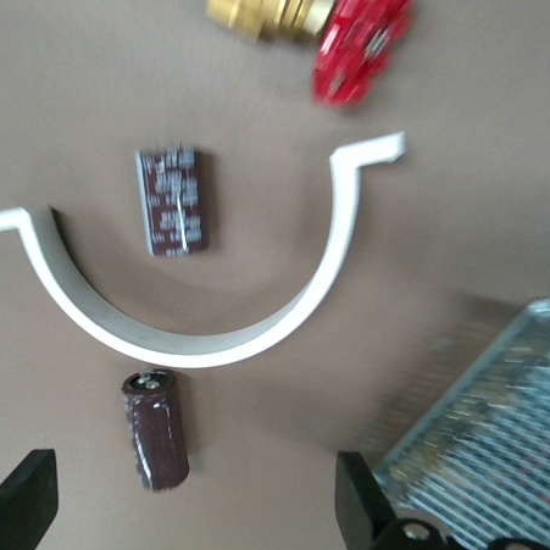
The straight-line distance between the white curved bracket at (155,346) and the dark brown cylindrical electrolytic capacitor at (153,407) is 0.034 m.
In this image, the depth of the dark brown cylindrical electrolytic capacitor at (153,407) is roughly 0.251 m.
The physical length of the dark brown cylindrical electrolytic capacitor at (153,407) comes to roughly 0.066 m.
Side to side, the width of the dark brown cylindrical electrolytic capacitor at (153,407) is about 0.028 m.
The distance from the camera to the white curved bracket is 0.242 m.
